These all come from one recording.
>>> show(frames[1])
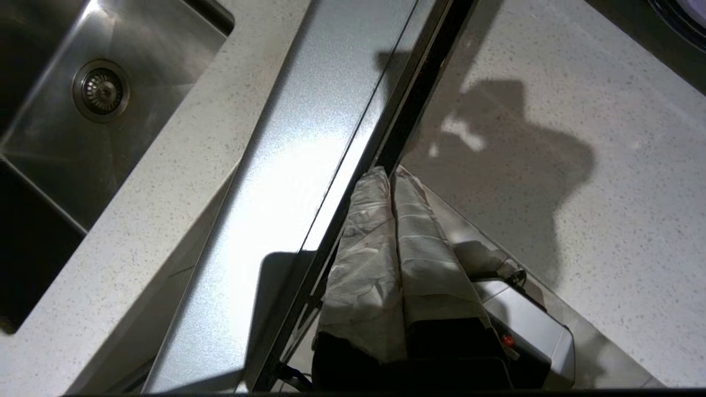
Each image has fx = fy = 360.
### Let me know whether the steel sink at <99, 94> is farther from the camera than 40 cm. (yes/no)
yes

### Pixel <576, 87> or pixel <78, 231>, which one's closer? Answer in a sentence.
That's pixel <576, 87>.

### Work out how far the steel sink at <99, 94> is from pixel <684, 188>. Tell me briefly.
89.1 cm

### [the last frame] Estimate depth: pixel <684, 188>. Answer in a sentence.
It's 34.5 cm away.

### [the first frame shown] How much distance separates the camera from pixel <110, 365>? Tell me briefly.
48.2 cm, roughly.

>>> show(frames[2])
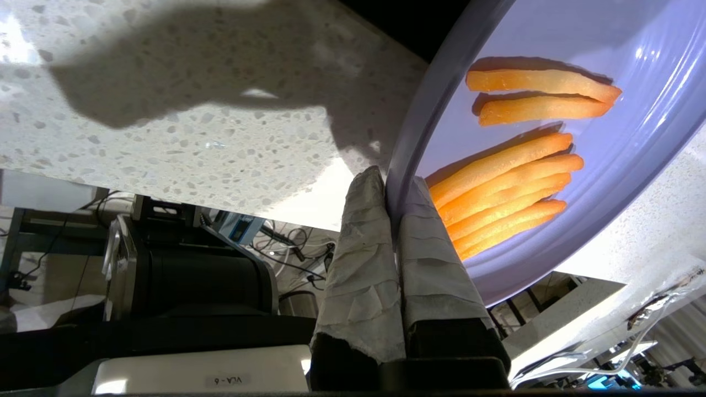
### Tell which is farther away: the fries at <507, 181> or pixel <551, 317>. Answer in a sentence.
Pixel <551, 317> sits farther back.

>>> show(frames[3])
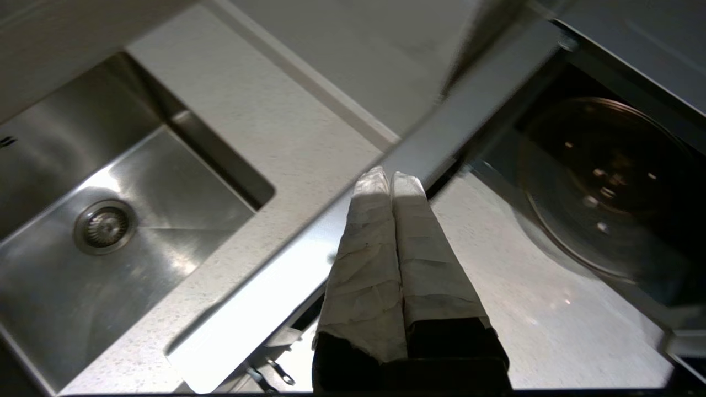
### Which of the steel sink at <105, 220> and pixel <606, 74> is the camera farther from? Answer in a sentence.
The steel sink at <105, 220> is the more distant one.

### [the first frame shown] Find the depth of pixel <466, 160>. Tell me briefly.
Somewhere near 36.9 cm.

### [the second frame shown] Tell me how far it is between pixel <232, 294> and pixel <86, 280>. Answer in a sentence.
The distance is about 107.3 cm.

